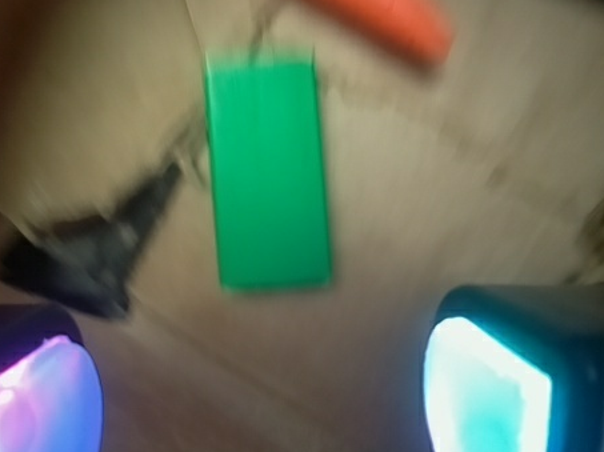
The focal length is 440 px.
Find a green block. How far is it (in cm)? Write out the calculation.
Location: (263, 110)
Edges: (258, 55), (276, 288)
Span in pixels = sqrt((276 - 258)^2 + (288 - 55)^2) = 234 px
Actual span: about 6.2 cm
Depth = focal length * actual span / span in pixels = 440 * 6.2 / 234 = 11.7 cm
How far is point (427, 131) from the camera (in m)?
0.124
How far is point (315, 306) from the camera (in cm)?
12.7
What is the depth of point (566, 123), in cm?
11.5
